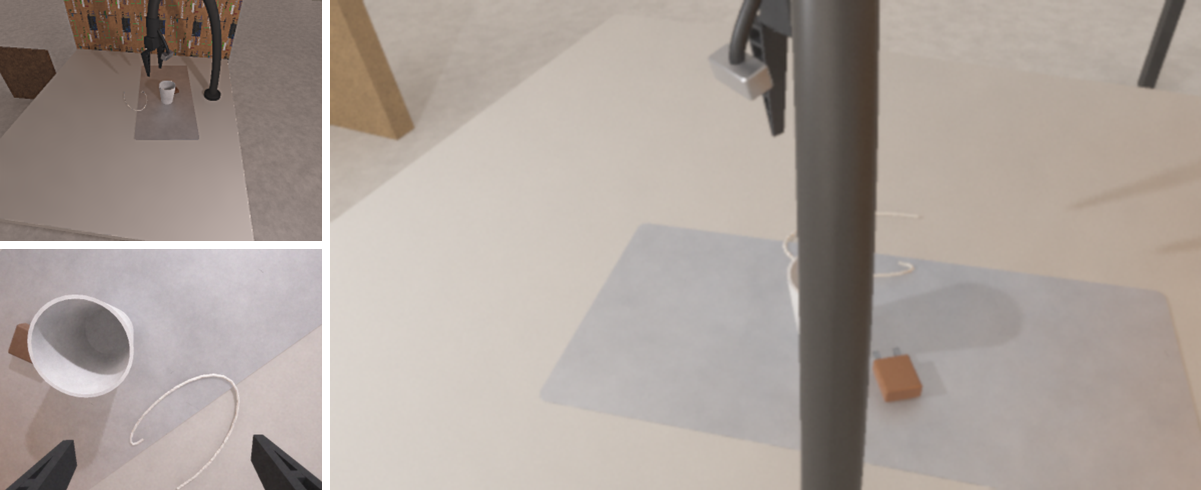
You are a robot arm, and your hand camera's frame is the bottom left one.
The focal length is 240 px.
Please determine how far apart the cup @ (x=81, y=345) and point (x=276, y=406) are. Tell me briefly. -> Going straight from the cup @ (x=81, y=345) to point (x=276, y=406) covers 26.0 centimetres.
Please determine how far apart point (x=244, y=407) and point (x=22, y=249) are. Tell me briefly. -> Going straight from point (x=244, y=407) to point (x=22, y=249) covers 32.7 centimetres.
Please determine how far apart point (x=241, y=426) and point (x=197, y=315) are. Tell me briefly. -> Going straight from point (x=241, y=426) to point (x=197, y=315) covers 16.5 centimetres.
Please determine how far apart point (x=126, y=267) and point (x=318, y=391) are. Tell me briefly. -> Going straight from point (x=126, y=267) to point (x=318, y=391) covers 29.0 centimetres.
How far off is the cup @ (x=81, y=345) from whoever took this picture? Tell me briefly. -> The range from the camera to the cup @ (x=81, y=345) is 27.6 centimetres.
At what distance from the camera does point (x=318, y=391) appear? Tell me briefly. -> In this image, the depth of point (x=318, y=391) is roughly 31.2 centimetres.
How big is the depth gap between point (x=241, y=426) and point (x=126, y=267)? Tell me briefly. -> Behind point (x=126, y=267), at a greater camera distance, sits point (x=241, y=426), by 5.8 centimetres.
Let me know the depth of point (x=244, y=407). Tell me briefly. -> From where the picture was taken, point (x=244, y=407) is about 32.1 centimetres away.
